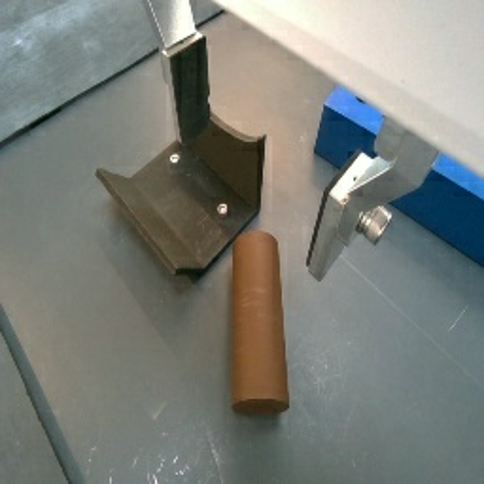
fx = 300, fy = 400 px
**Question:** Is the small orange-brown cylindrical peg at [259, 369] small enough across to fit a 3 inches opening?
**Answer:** Yes

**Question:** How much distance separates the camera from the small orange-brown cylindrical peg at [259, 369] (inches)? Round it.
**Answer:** 8

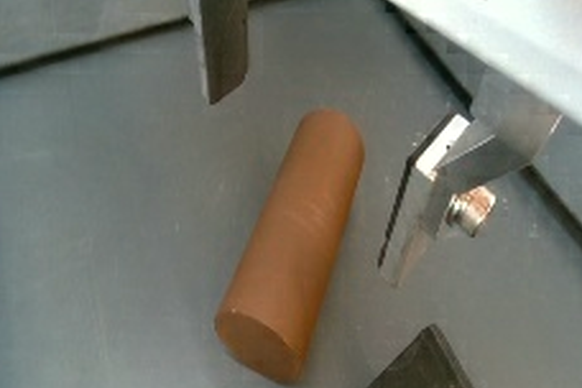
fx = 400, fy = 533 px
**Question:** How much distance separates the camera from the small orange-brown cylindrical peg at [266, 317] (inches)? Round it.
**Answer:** 6

